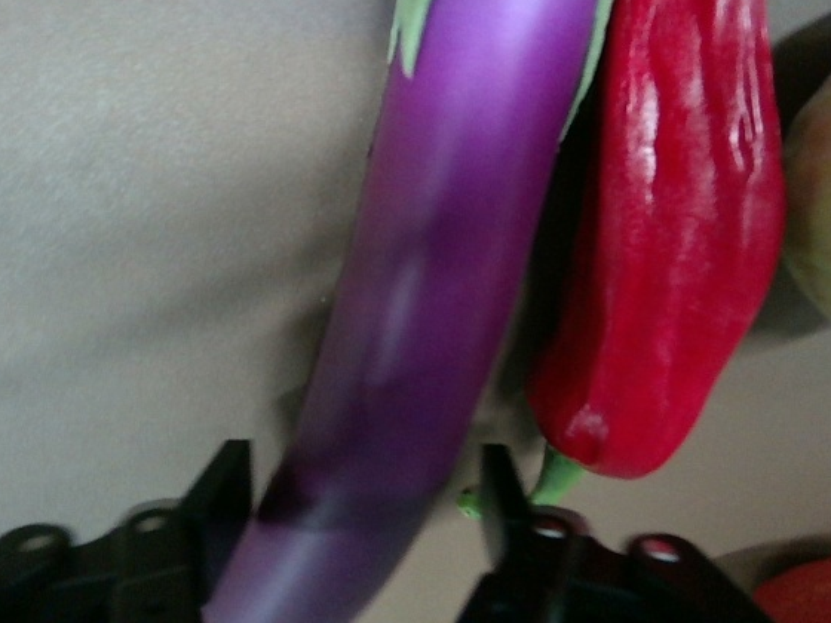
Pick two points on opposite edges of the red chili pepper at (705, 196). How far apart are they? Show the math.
Real span ≈ 3.4 cm
Endpoints: (595, 172), (784, 214)
Span in the image = √((784 − 595)² + (214 − 172)²) = 194 px
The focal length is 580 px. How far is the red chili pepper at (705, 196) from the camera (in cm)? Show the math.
Depth = focal length × real span ÷ span in the image = 580 × 3.4 ÷ 194 = 10.2 cm
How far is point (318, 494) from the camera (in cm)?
12.7
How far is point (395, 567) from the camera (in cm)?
14.2
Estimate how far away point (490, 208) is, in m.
0.10
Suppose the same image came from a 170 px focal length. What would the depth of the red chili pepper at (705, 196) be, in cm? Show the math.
Depth = focal length × real span ÷ span in the image = 170 × 3.4 ÷ 194 = 3.0 cm
